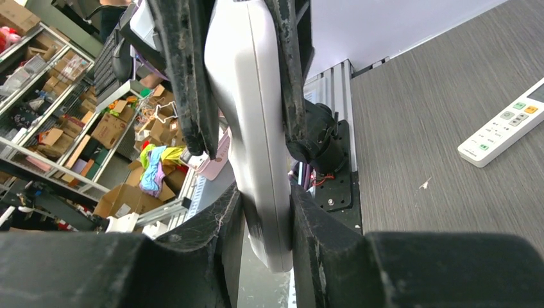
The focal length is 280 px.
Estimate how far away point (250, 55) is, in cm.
7.4
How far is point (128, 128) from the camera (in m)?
3.611
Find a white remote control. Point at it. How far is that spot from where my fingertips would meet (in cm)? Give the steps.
Where the fingertips would meet: pixel (267, 186), depth ≈ 14.9 cm
White remote control: pixel (520, 117), depth ≈ 34.7 cm
Ahead = object depth - fingertip depth = 34.7 - 14.9 = 19.8 cm
Right of the fingertips ≈ 31.5 cm
Down from the fingertips ≈ -6.5 cm
Straight-line distance = √(ahead² + right² + down²) = √(19.8² + 31.5² + (-6.5)²) = 37.8 cm
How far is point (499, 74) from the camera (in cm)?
41.9
